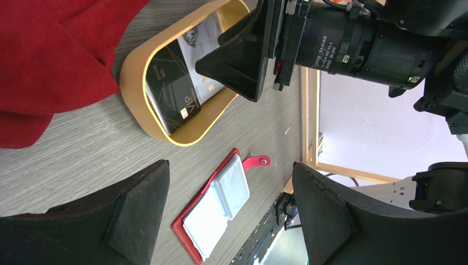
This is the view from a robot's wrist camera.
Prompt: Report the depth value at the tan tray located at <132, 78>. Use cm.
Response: 19.5

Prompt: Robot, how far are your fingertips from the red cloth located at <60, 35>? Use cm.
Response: 14.4

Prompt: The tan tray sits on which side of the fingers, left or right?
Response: left

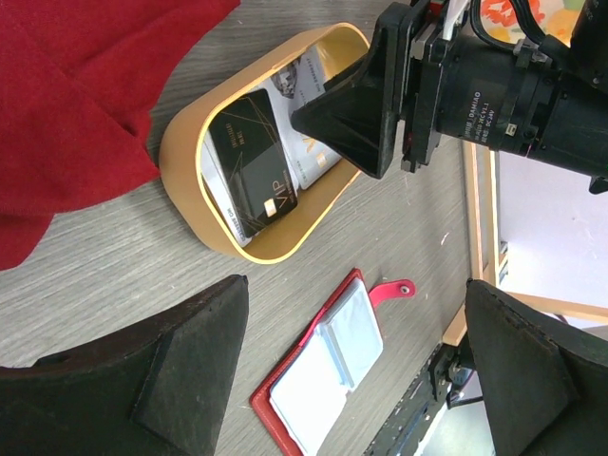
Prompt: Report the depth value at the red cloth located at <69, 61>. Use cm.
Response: 18.1

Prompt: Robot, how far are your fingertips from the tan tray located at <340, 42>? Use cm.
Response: 22.7

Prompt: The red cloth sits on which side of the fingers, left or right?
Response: left

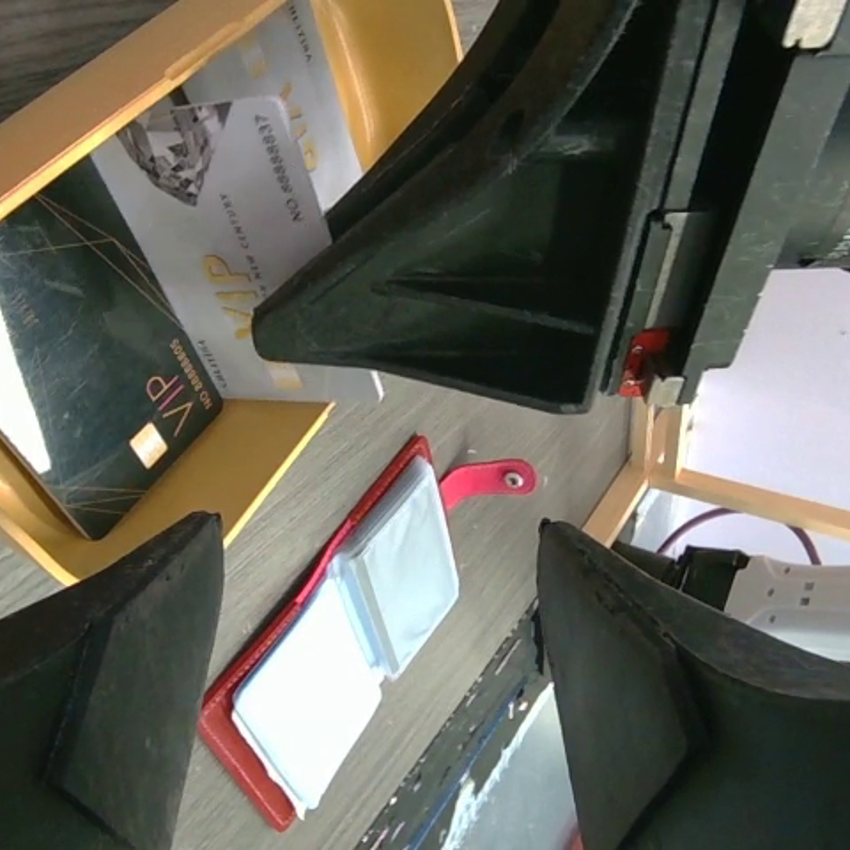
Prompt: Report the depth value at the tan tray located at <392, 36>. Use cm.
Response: 23.2

